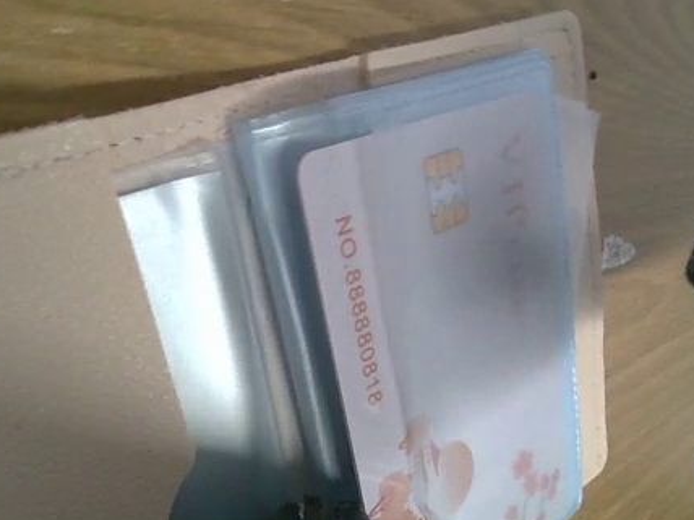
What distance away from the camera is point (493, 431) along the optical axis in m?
0.11

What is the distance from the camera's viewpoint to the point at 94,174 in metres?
0.07

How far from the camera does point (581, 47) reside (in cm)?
13.9

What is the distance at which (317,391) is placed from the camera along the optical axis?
0.09m

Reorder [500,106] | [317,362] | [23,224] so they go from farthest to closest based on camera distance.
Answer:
[500,106] > [317,362] > [23,224]

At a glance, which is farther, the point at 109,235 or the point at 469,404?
the point at 469,404

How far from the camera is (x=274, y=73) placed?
0.286 ft

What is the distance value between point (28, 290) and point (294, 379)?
0.04 m

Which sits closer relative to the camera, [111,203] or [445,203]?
[111,203]

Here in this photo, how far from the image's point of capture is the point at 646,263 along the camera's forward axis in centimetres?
17.4

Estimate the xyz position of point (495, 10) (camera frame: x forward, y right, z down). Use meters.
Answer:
(0.119, 0.026, -0.044)

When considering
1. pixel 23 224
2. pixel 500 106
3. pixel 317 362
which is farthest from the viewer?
pixel 500 106

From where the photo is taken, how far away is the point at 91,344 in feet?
0.23

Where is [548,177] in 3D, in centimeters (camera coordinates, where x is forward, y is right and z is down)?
(11.8, 3.6, -1.5)

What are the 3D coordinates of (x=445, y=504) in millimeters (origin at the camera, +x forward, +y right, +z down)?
(102, 16, 40)

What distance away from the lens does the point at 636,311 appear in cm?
17.3

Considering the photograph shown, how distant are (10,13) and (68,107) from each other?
1.0cm

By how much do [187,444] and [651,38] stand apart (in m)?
0.15

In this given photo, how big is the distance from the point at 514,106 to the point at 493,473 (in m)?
0.06

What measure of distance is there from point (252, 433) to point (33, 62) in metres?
0.05

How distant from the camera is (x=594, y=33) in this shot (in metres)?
0.14

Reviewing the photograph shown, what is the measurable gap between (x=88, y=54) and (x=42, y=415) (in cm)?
4.0

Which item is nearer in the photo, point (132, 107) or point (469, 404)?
point (132, 107)
